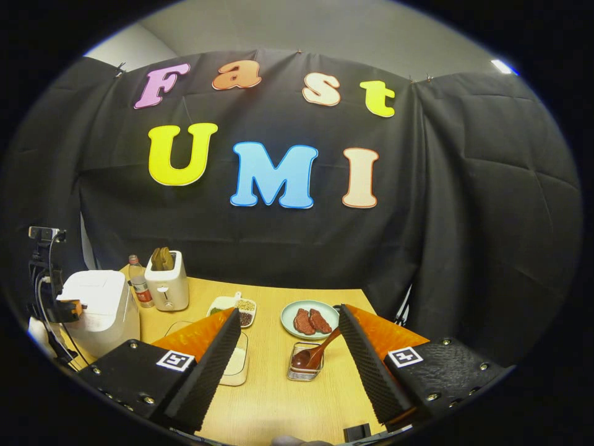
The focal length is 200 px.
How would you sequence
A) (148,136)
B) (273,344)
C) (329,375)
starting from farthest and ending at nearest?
(148,136), (273,344), (329,375)

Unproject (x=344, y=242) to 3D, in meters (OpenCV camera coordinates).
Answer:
(0.220, 0.102, 0.897)

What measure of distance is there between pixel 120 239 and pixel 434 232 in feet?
4.892

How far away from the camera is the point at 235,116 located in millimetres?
713

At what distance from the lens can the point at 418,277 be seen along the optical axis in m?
0.773

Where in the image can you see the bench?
[274, 403]

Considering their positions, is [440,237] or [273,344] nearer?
[273,344]

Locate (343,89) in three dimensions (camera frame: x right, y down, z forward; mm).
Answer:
(243, -755, 759)

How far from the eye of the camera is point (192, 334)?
8.9 centimetres

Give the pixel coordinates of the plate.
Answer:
[290,317]

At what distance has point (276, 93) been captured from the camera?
28.22 inches

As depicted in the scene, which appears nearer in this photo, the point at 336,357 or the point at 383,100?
the point at 336,357

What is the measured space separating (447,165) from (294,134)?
741mm

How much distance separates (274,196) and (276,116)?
40.1 centimetres

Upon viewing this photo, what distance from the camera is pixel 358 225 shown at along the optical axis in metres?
0.888

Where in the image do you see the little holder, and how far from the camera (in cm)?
[304, 365], 34.1 cm

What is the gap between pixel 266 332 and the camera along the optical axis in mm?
521

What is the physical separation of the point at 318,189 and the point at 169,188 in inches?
25.85

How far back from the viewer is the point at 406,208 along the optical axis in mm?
890

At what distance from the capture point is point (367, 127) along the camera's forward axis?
81.2 cm
